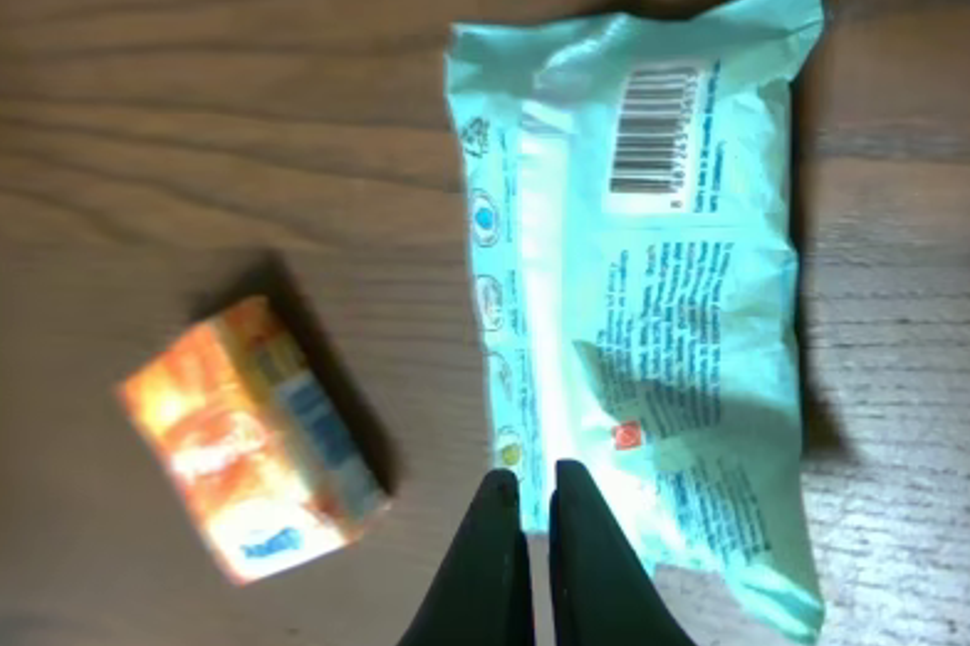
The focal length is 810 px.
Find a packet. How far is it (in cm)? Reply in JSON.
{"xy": [617, 110], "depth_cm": 15.9}
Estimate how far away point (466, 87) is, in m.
0.181
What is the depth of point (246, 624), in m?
0.297
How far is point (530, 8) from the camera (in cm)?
18.0
